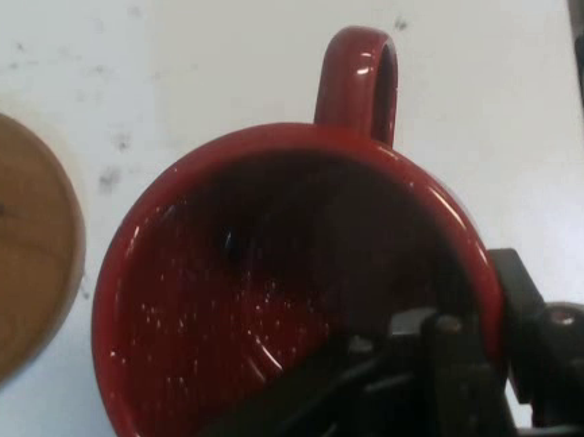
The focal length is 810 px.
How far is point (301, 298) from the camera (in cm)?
23.3
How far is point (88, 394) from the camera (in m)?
0.373
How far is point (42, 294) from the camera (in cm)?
37.4
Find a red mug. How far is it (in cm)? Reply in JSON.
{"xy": [234, 296], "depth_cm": 22.6}
